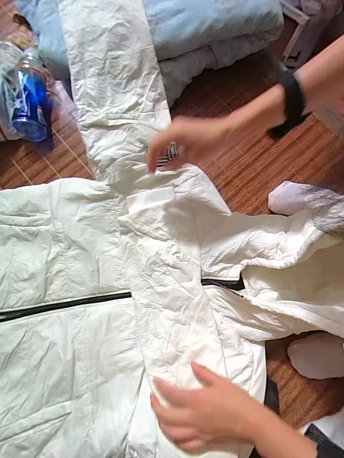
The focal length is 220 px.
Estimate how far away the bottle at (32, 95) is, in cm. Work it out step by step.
Opposite edges: (30, 49), (32, 142)
Physical span ≈ 22.8 cm
Apparent span = √((32 - 30)² + (142 - 49)²) = 93 px
Depth = focal length × physical span / apparent span = 220 × 22.8 / 93 = 53.9 cm
